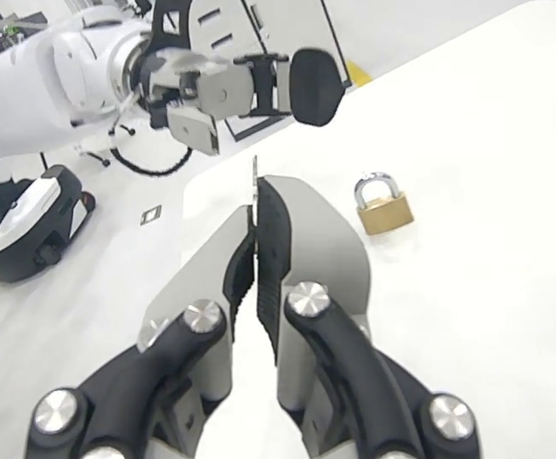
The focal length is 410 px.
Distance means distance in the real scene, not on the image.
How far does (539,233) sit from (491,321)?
86 mm

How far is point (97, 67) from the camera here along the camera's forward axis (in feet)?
1.120

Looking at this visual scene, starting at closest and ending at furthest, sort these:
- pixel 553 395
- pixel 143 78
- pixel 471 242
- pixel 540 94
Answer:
pixel 553 395 < pixel 143 78 < pixel 471 242 < pixel 540 94

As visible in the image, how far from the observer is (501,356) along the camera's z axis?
0.266 meters

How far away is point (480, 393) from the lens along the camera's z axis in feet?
0.840

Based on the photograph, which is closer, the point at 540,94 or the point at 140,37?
the point at 140,37

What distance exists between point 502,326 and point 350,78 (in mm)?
2465

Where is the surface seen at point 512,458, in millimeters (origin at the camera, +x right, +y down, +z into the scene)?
(125, 121, 227)

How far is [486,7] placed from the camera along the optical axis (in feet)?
7.859

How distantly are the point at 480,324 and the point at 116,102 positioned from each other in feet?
1.123

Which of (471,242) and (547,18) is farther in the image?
(547,18)

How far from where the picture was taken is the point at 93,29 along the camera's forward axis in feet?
1.167

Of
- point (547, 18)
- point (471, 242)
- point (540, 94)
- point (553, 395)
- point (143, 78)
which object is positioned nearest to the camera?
point (553, 395)

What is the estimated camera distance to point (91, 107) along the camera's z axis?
373 millimetres

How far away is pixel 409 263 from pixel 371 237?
0.161ft

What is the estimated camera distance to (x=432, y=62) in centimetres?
56.7

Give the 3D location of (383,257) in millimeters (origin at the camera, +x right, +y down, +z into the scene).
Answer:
(93, 22, 366)

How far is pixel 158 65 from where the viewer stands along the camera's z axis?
0.967ft

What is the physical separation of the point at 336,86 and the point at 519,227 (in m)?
0.179

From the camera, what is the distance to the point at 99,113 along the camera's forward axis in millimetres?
377

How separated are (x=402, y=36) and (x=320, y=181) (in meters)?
2.553

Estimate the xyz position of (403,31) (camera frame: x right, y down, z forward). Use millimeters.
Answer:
(852, -1339, 2689)

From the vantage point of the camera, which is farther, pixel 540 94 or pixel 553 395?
pixel 540 94
